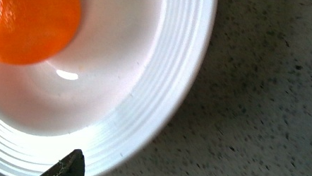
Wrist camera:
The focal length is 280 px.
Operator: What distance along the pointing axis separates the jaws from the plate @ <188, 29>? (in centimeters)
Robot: 5.9 centimeters.
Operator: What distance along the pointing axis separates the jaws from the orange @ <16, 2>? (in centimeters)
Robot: 7.8 centimeters.
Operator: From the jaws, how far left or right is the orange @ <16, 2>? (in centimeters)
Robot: Left: 9.5 centimeters.
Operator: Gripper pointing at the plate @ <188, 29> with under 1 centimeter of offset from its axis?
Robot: No.
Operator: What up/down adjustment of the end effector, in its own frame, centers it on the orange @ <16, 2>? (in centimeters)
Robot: Up: 3.8 centimeters.
